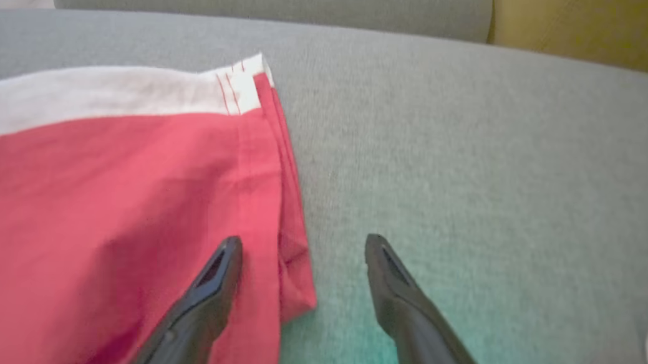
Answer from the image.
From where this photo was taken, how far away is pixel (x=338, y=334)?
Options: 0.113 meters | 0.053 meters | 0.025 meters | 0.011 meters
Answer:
0.113 meters
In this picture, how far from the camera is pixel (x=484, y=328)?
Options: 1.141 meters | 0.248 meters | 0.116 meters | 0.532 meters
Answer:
0.116 meters
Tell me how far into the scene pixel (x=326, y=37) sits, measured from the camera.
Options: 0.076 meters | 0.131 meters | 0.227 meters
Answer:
0.227 meters
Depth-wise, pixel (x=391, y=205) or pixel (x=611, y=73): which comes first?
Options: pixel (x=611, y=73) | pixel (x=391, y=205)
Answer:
pixel (x=391, y=205)
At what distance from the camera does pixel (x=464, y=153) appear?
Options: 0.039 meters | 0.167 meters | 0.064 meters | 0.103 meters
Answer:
0.167 meters
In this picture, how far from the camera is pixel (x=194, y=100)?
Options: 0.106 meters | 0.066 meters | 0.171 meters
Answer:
0.171 meters
